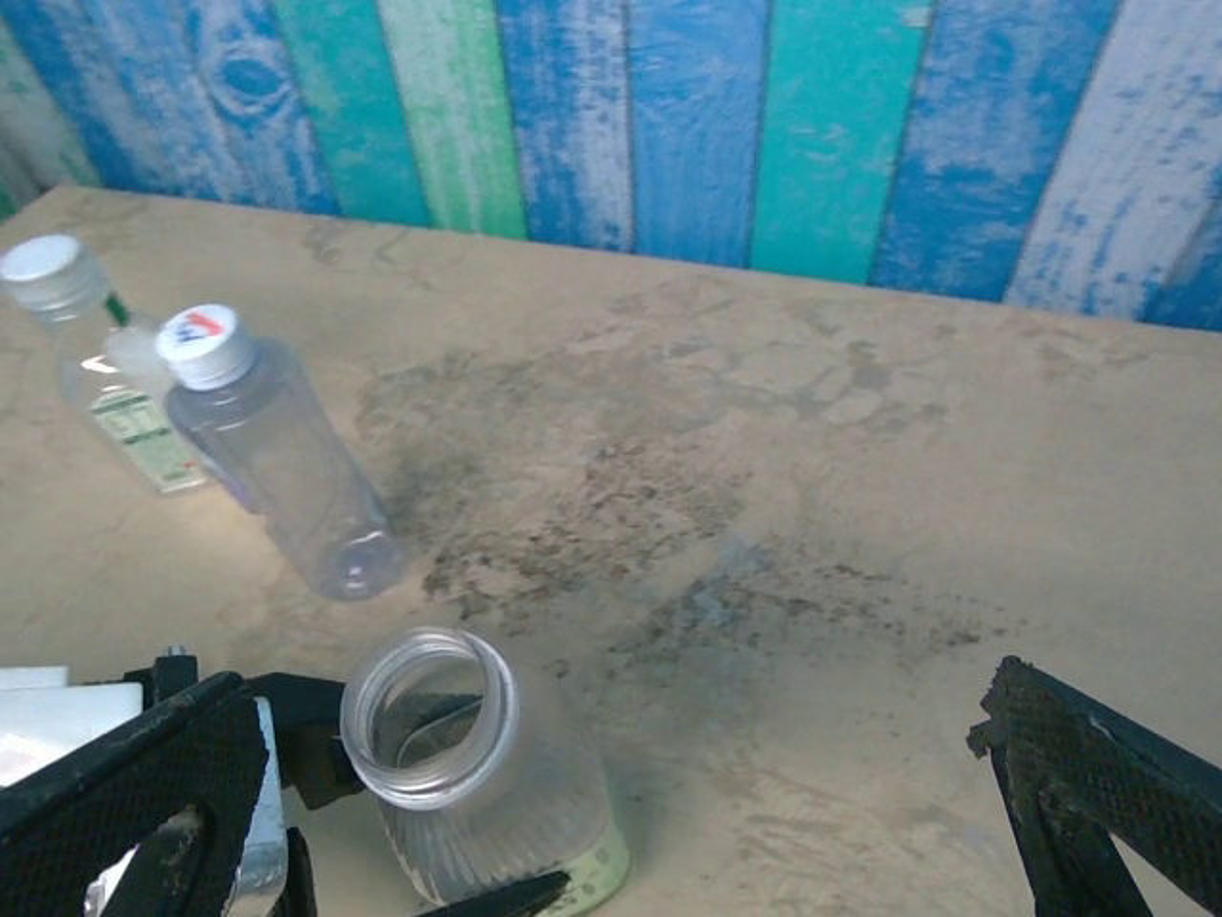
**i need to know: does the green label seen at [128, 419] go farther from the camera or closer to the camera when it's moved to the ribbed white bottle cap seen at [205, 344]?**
closer

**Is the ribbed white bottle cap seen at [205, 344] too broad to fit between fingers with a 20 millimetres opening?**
Yes.

